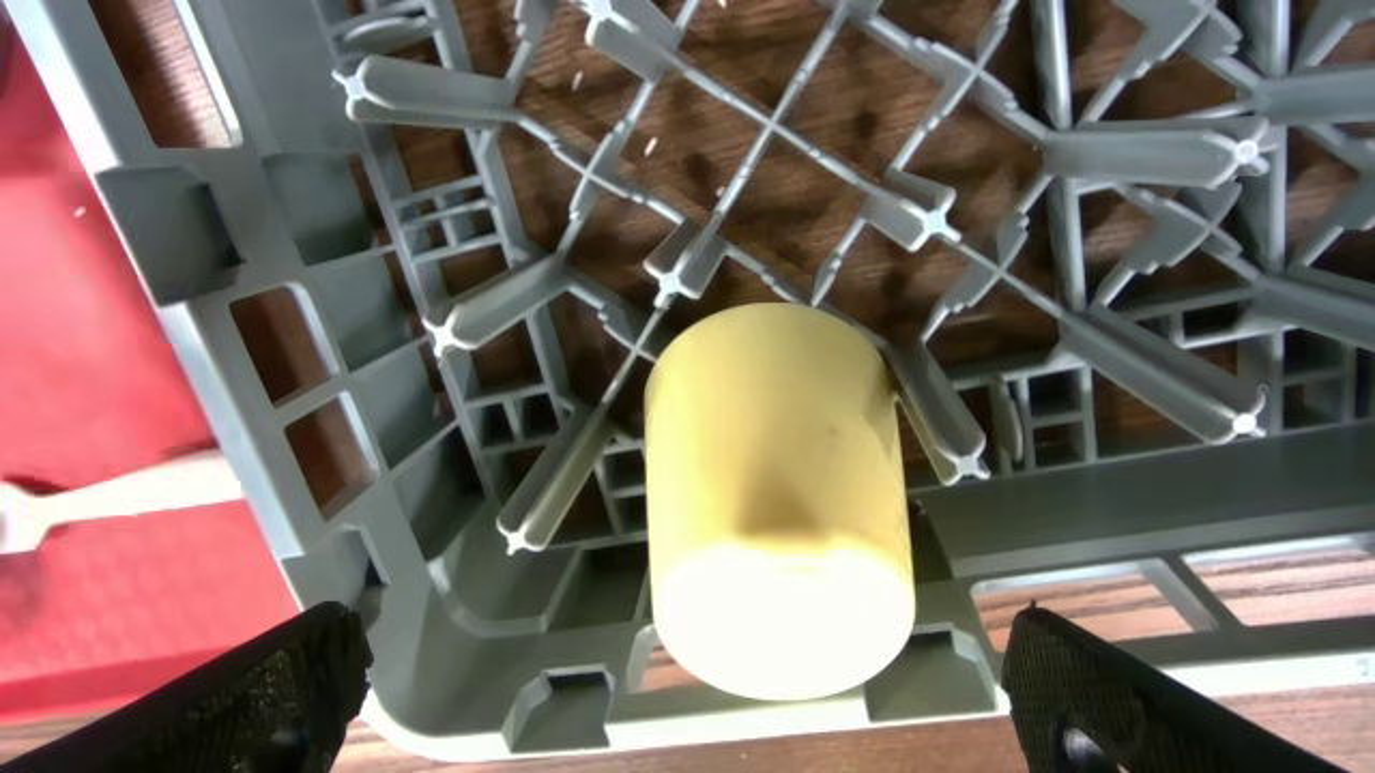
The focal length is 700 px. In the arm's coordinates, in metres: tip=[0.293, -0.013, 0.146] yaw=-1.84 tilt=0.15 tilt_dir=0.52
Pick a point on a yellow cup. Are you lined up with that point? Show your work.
Yellow cup: pixel (780, 548)
Going straight down, the gripper lands at: (712, 448)
Gap right in the image ~ 0.015 m
Gap up in the image ~ -0.014 m
Image right, in the arm's axes = (cos(yaw), sin(yaw)) = (cos(-1.84), sin(-1.84)) = (-0.266, -0.964)
Image up, in the arm's axes = (-sin(yaw), cos(yaw)) = (0.964, -0.266)
Move = gap right * image right + gap up * image up = 0.015 * (-0.266, -0.964) + (-0.014) * (0.964, -0.266) = (-0.017, -0.011) m
New position = tip + move = (0.293, -0.013) + (-0.017, -0.011) = (0.276, -0.024) m
Length of the move = sqrt((-0.017)**2 + (-0.011)**2) = 0.02025 m
Lined up (within 0.02 m)? 0.02025 >= 0.02, so no
